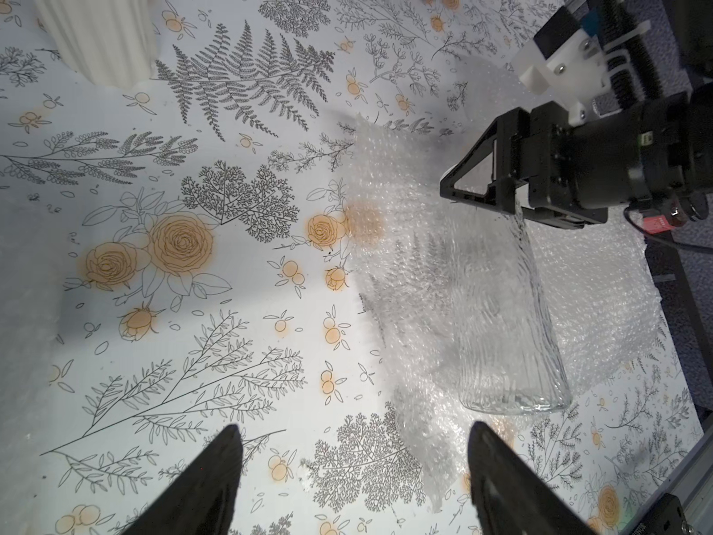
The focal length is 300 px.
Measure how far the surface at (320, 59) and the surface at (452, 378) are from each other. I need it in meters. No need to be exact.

0.31

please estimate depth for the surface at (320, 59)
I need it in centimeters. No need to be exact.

28

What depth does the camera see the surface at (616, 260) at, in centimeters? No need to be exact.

38

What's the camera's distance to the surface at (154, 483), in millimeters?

180

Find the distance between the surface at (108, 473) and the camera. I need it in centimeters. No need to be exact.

17

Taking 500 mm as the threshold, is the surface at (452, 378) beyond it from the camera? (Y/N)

N.

